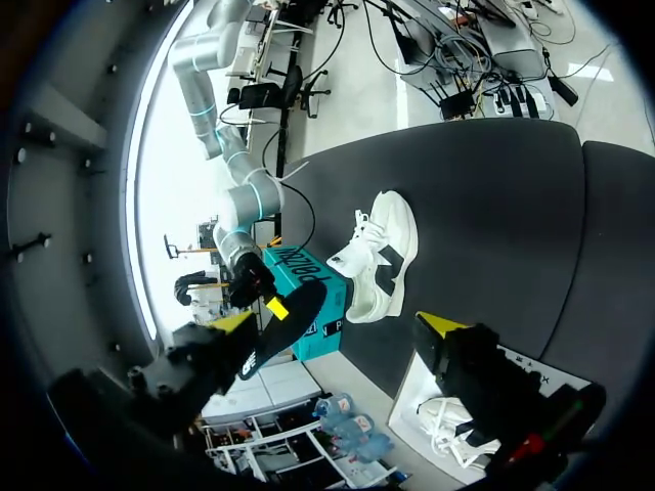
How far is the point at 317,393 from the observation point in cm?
259.4

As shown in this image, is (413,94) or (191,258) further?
(191,258)

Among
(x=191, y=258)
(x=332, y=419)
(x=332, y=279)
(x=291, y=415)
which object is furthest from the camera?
(x=191, y=258)

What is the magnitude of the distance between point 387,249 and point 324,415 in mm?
2443

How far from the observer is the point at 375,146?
19.98 inches

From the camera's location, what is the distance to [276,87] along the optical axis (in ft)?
6.89

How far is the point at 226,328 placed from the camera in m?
0.08

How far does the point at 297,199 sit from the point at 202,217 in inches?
101.79

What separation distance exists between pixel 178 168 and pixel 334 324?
320.0 centimetres

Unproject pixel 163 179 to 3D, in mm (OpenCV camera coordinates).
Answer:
(-2512, -905, 2376)

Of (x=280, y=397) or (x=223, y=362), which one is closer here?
(x=223, y=362)

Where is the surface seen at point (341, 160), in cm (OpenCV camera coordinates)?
(2.8, -25.1, 64.2)

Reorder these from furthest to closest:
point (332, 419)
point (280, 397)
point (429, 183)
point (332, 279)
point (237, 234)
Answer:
1. point (280, 397)
2. point (332, 419)
3. point (332, 279)
4. point (237, 234)
5. point (429, 183)

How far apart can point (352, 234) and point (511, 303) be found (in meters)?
0.45

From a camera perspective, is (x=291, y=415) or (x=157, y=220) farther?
(x=157, y=220)

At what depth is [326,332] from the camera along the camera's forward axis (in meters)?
0.66

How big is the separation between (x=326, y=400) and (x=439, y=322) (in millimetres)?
2621

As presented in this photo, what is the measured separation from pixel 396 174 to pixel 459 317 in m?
0.33

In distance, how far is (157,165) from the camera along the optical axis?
2268 mm

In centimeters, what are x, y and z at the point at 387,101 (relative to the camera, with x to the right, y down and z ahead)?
(42.2, -106.5, 137.0)

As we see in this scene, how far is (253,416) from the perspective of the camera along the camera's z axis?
6.631 ft

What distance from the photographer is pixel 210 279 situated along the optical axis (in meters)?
2.57

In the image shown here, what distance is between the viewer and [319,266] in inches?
29.78
